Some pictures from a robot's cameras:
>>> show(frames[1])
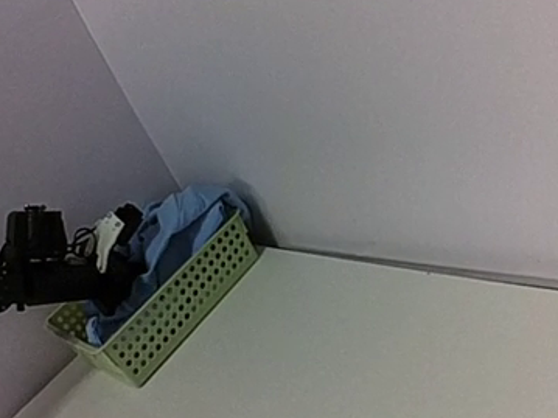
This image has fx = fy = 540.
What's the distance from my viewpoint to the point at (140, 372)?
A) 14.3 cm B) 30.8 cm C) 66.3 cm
C
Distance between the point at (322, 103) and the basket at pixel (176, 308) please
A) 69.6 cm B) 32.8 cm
B
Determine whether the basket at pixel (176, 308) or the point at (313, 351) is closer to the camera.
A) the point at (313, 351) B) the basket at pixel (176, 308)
A
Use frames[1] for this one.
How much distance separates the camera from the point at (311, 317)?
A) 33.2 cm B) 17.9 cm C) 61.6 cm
C
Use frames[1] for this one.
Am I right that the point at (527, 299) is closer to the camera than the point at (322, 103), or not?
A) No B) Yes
B
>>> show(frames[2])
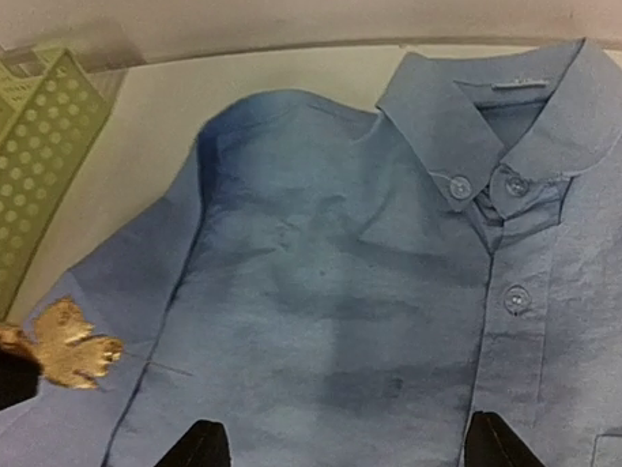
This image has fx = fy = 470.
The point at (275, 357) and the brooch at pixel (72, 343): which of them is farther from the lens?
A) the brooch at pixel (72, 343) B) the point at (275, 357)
B
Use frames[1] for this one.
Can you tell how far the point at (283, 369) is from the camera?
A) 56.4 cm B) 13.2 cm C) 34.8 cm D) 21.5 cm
A
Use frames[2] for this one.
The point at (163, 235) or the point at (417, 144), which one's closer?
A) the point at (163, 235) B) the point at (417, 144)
B
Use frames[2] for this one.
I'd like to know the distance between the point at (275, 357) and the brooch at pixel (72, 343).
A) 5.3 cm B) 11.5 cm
B
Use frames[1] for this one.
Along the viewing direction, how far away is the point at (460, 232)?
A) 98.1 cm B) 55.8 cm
B
